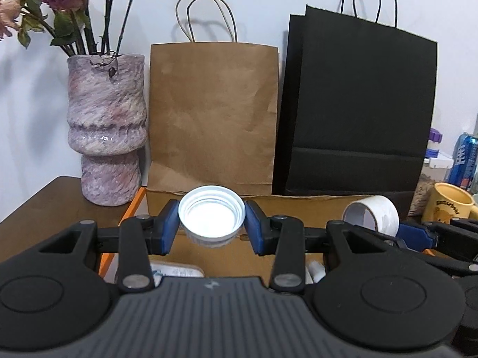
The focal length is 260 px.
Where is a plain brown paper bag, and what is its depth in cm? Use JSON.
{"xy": [213, 115], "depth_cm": 39.4}
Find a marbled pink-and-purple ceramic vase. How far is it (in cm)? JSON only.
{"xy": [109, 133], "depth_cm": 35.4}
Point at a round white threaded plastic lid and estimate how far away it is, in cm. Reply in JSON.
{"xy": [212, 218], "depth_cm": 13.4}
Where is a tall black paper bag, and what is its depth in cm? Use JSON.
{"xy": [358, 105], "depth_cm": 33.0}
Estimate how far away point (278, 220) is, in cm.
10.5
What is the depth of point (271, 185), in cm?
40.6
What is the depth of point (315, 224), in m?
0.343
